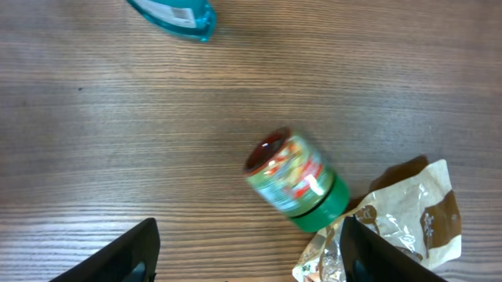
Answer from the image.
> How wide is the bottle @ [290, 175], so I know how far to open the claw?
about 6.1 centimeters
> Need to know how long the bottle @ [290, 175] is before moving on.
about 10.3 centimeters
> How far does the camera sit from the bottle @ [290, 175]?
about 21.6 centimeters
